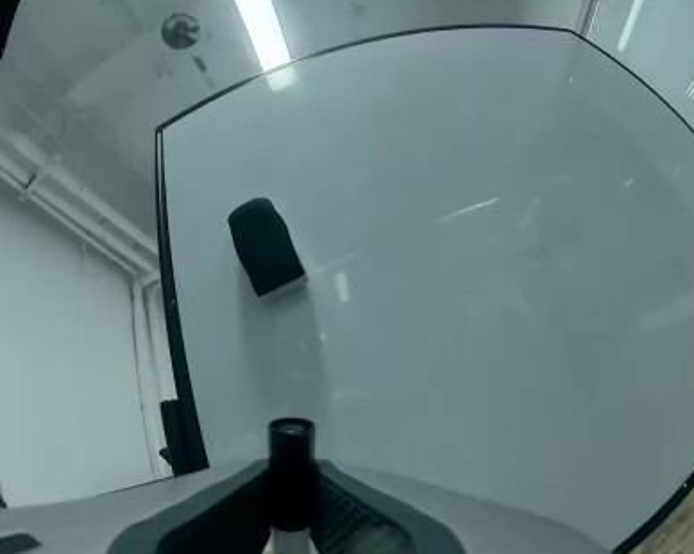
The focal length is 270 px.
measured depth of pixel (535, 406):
0.21 meters
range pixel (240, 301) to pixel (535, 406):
0.30 meters
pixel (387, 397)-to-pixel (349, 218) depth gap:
0.08 meters
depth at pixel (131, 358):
1.68 meters
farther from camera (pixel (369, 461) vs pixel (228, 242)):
pixel (228, 242)
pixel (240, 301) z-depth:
0.27 meters
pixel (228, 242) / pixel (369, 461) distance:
0.28 meters
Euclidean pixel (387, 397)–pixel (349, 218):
0.19 meters
